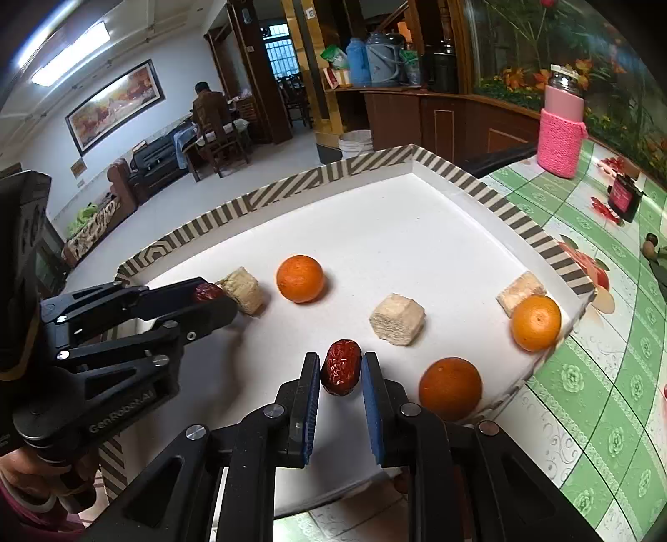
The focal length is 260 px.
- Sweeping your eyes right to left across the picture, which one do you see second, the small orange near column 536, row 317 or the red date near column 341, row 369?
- The red date.
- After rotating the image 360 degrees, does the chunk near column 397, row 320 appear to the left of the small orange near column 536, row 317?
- Yes.
